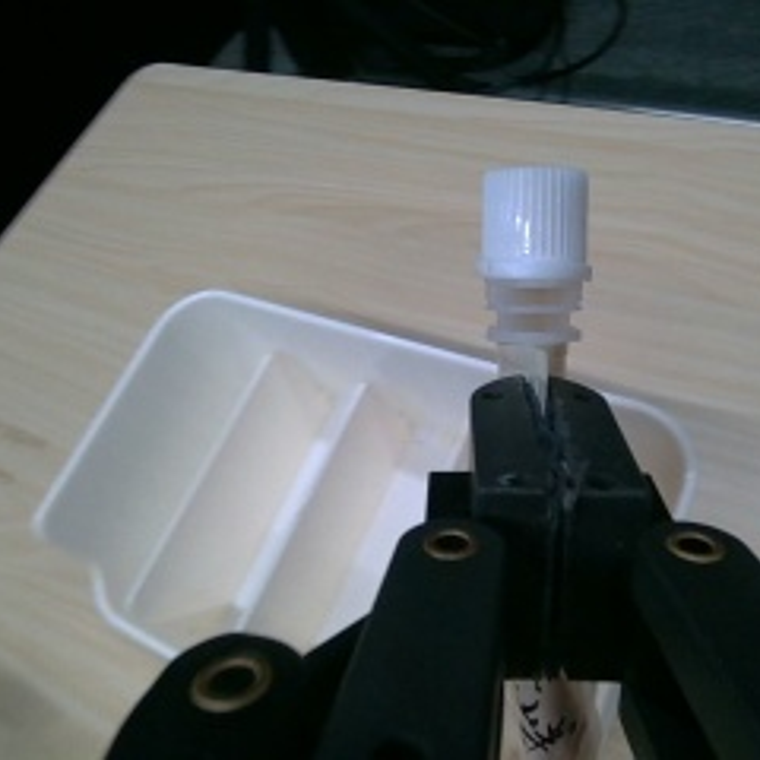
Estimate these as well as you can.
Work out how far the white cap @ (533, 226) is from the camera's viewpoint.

108 millimetres

